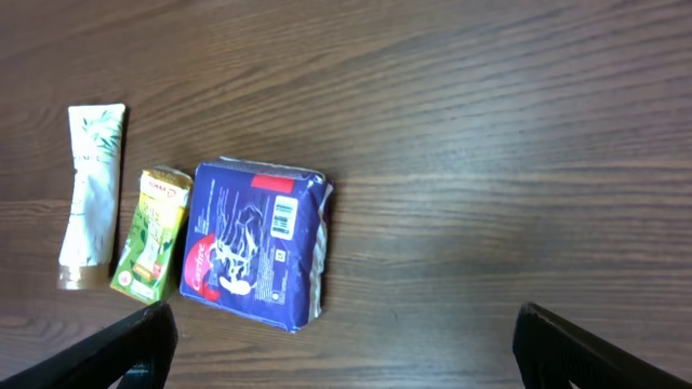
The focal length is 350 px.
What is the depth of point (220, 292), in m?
0.300
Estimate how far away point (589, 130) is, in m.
0.259
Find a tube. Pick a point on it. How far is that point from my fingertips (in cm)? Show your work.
Where the fingertips would meet: pixel (342, 321), depth ≈ 9.5 cm
Tube: pixel (94, 119), depth ≈ 40.9 cm
Ahead = object depth − fingertip depth = 40.9 − 9.5 = 31.4 cm
Right of the fingertips ≈ -29.2 cm
Down from the fingertips ≈ -12.1 cm
Straight-line distance = √(ahead² + right² + down²) = √(31.4² + (-29.2)² + (-12.1)²) = 44.6 cm
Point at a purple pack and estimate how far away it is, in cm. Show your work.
Position in the image: (255, 244)
Edge pixels: (248, 316), (268, 164)
Apparent span = √((268 − 248)² + (316 − 164)²) = 153 px
Real span ≈ 12.9 cm
Distance = focal length × real span ÷ apparent span = 350 × 12.9 ÷ 153 = 29.5 cm
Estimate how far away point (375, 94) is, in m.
0.314
